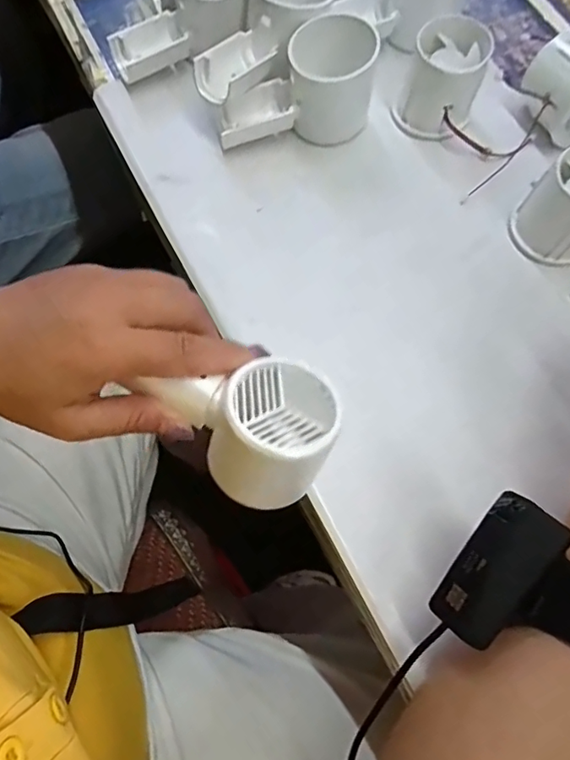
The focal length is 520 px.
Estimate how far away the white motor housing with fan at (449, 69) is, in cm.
37.1
